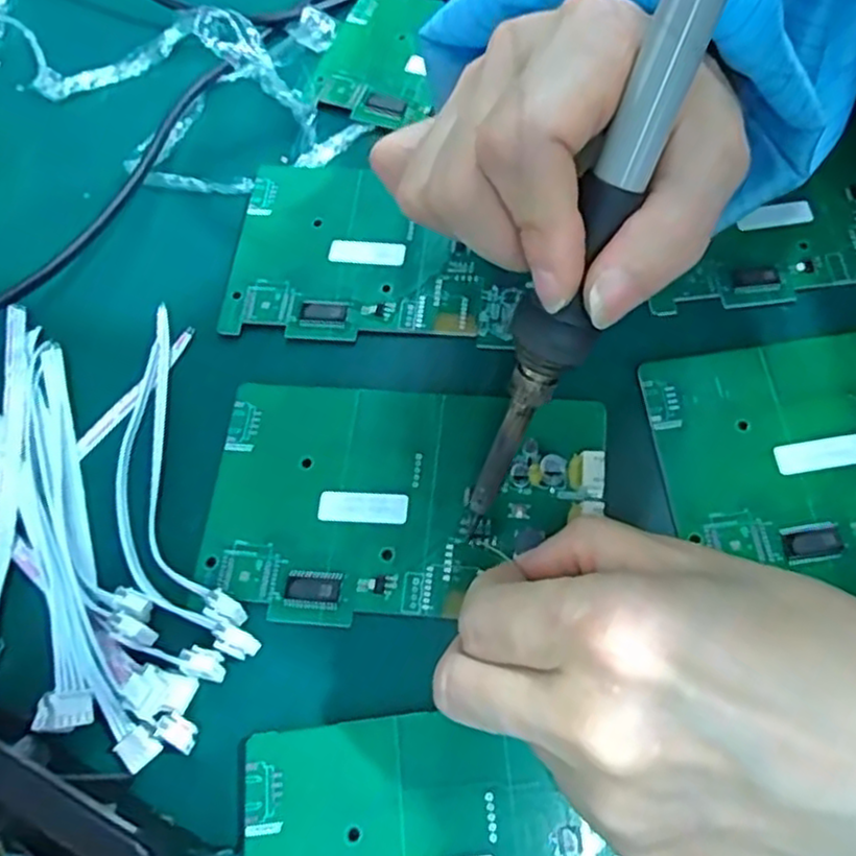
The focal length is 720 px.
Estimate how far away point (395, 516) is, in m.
0.232
